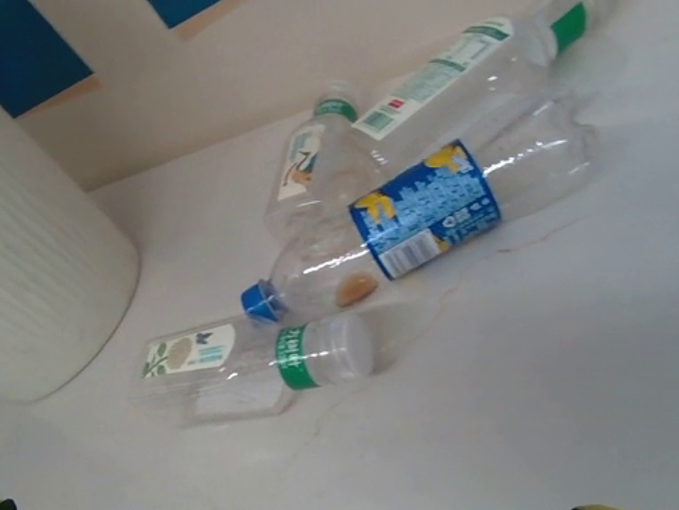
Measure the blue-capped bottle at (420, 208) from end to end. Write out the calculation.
Actual size ≈ 22.9 cm
Edge pixels: (243, 300), (583, 125)
Size in the image = √((583 - 243)² + (300 - 125)²) = 382 px
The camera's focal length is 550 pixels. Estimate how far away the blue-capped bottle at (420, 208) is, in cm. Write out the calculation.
Depth = focal length × actual size / size in the image = 550 × 22.9 / 382 = 33.0 cm
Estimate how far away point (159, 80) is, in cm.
59.2
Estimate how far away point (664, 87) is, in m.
0.334
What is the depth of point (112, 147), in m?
0.700
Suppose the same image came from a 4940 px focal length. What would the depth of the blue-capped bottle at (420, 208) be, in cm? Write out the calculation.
Depth = focal length × actual size / size in the image = 4940 × 22.9 / 382 = 296.1 cm
